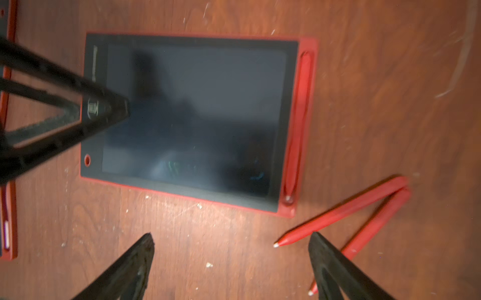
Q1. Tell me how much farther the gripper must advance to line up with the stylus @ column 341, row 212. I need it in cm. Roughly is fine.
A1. Approximately 4 centimetres.

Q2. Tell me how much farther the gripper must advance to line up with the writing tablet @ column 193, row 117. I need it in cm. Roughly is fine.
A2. Approximately 9 centimetres.

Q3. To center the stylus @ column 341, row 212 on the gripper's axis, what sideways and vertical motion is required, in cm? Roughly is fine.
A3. Right by 9 centimetres, then down by 2 centimetres.

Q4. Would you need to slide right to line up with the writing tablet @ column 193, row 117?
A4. No.

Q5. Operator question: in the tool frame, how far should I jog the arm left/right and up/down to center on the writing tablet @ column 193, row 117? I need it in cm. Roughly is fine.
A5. Left by 4 centimetres, then up by 4 centimetres.

